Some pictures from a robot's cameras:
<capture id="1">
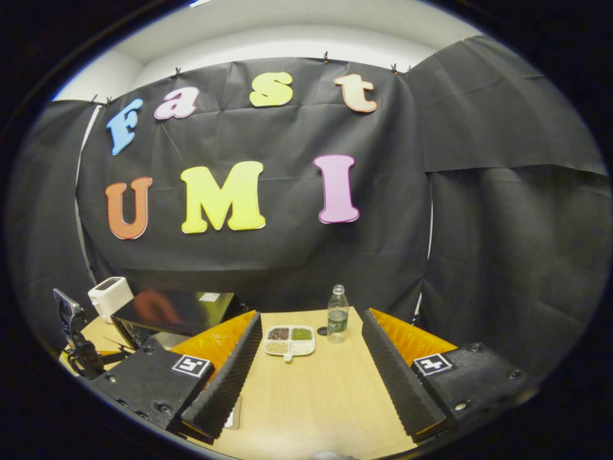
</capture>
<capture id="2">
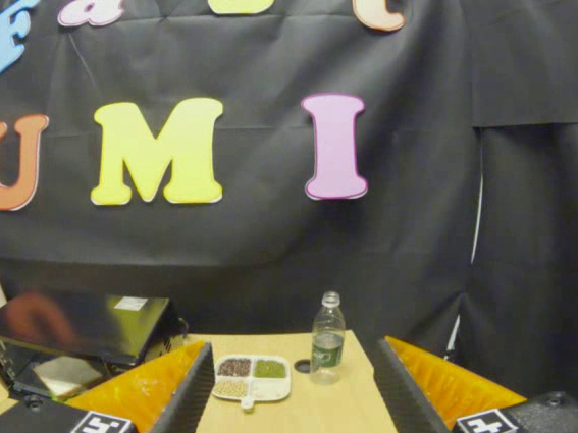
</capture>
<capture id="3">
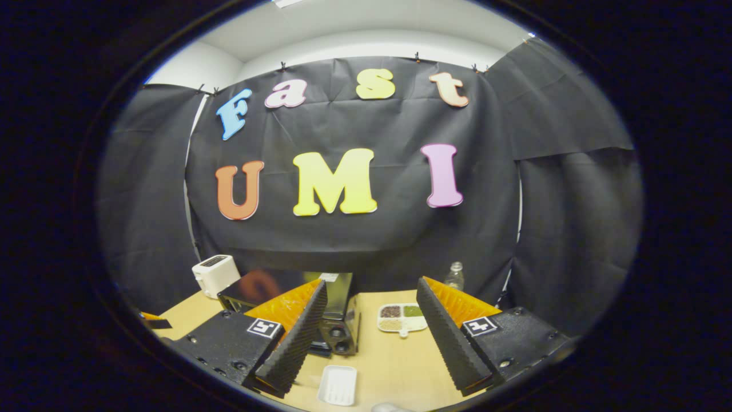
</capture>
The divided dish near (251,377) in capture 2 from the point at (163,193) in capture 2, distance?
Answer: That's roughly 52.1 cm.
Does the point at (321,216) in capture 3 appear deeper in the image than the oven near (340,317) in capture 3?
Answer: Yes
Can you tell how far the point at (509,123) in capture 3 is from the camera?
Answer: Maybe 62.6 cm.
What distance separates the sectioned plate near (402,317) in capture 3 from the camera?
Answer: Somewhere near 47.2 cm.
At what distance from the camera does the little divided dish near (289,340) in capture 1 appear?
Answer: About 53.8 cm from the camera.
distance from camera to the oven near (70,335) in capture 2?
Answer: The depth is 38.3 cm.
